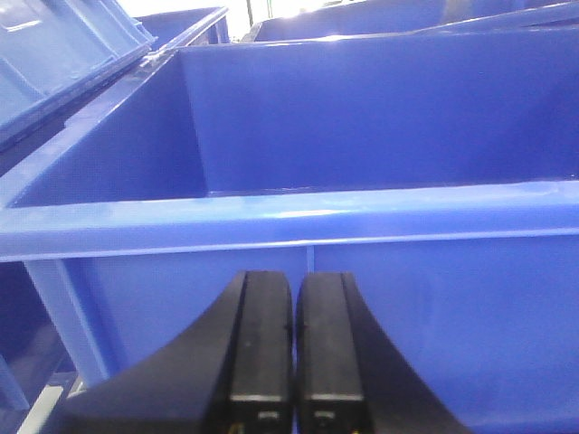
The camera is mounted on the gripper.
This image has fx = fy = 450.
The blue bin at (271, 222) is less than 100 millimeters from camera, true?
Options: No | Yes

No

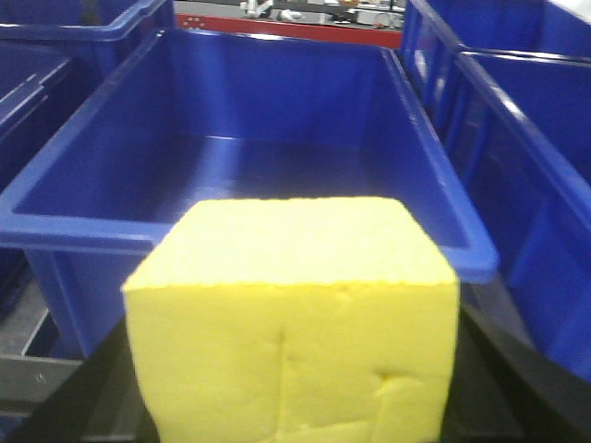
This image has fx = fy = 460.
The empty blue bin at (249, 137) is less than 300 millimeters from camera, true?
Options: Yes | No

No

